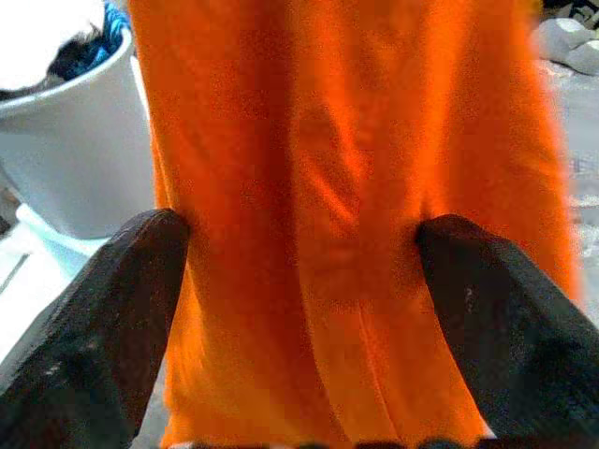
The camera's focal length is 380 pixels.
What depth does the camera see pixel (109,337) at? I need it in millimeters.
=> 61 mm
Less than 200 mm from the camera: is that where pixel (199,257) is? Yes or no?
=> Yes
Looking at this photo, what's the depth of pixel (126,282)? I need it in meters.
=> 0.068 m
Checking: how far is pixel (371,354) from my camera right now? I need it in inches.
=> 4.1 in
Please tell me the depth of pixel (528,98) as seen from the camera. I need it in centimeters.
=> 8.7 cm
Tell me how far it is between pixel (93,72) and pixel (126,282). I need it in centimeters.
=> 59.3 cm
